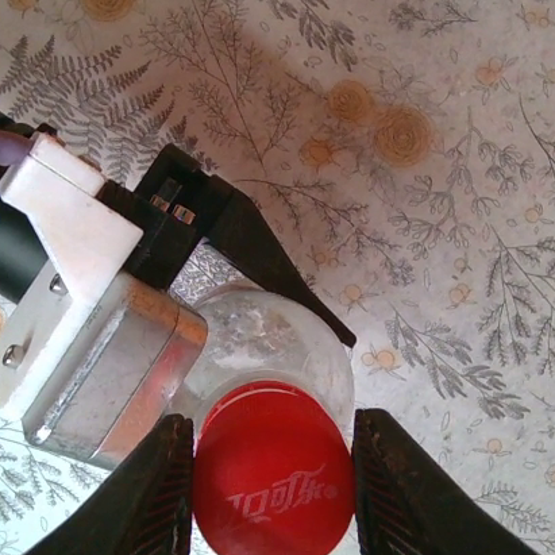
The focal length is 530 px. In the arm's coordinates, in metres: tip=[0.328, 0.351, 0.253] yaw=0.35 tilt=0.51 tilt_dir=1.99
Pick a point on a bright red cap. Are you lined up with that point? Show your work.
Bright red cap: pixel (276, 497)
Where the gripper would land: (273, 437)
Offset right in the image ~ 0.000 m
Offset up in the image ~ -0.008 m
Image right, in the arm's axes = (cos(yaw), sin(yaw)) = (cos(0.35), sin(0.35)) = (0.939, 0.343)
Image up, in the arm's axes = (-sin(yaw), cos(yaw)) = (-0.343, 0.939)
Move = offset right * image right + offset up * image up = 0.000 * (0.939, 0.343) + (-0.008) * (-0.343, 0.939) = (0.003, -0.008) m
Target = tip + move = (0.328, 0.351) + (0.003, -0.008) = (0.331, 0.343) m
Length of the move = sqrt(0.003**2 + (-0.008)**2) = 0.009 m
Lined up (within 0.02 m)? 0.009 < 0.02, so yes
